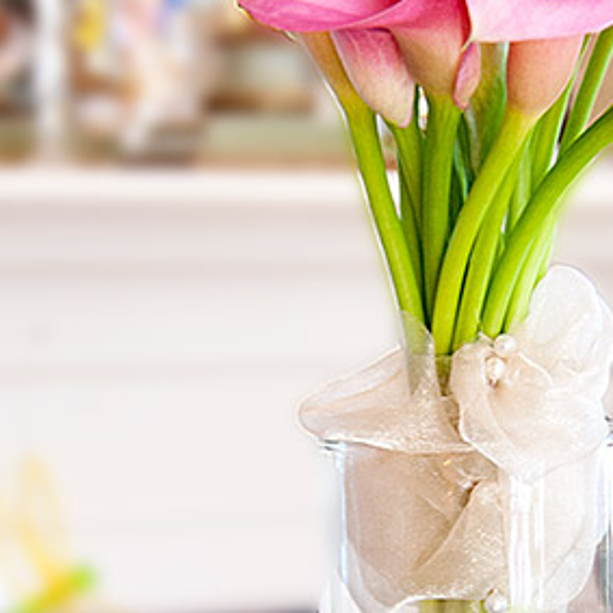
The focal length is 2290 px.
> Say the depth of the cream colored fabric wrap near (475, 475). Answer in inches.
25.4 inches
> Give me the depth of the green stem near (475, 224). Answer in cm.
64.6 centimeters
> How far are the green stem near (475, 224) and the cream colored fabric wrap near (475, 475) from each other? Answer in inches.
2.8 inches
